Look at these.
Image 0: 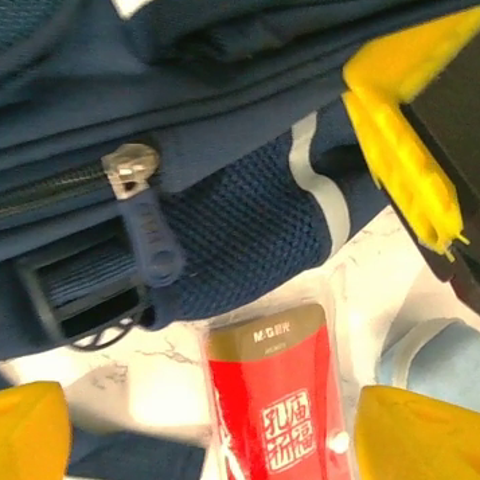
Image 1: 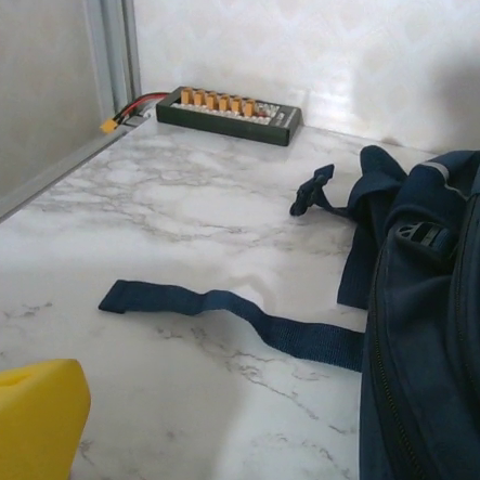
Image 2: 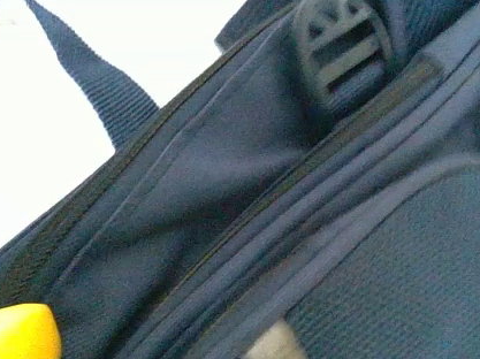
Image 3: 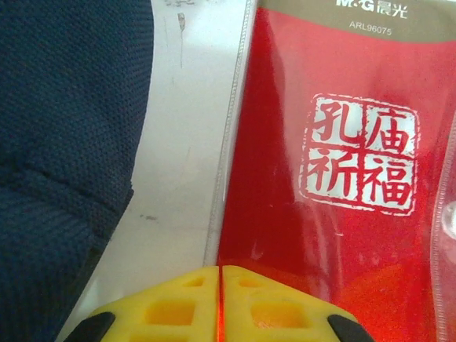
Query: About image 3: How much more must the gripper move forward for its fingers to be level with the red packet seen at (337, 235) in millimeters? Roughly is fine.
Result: 14 mm.
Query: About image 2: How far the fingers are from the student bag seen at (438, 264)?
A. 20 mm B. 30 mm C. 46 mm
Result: C
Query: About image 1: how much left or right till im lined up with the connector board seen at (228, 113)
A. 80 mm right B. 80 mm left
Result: B
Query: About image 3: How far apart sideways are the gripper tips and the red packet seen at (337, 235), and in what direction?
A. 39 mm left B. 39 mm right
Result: B
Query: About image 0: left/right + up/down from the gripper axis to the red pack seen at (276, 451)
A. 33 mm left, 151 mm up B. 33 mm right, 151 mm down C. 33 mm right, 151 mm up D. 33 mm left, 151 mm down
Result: B
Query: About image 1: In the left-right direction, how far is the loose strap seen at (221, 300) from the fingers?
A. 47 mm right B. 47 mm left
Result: B
